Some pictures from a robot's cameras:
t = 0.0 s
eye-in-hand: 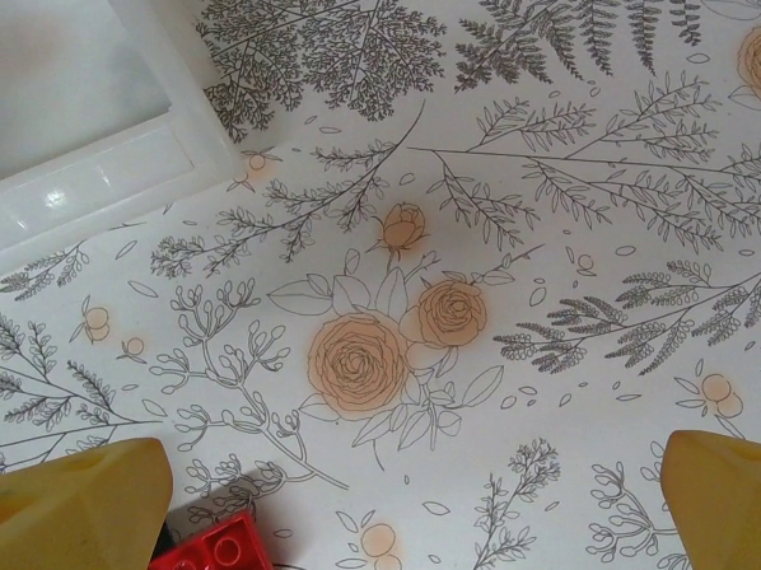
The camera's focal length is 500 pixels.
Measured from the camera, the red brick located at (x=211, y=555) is seventeen centimetres away.
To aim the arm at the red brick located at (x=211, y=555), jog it seven centimetres to the left and nine centimetres down.
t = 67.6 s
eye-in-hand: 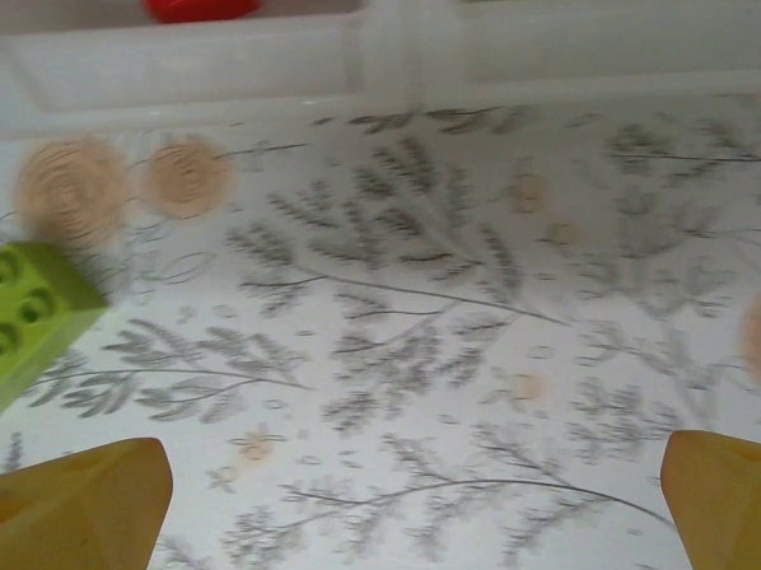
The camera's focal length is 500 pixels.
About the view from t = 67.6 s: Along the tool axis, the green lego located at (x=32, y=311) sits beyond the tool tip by seven centimetres.
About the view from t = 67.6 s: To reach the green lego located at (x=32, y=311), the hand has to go left.
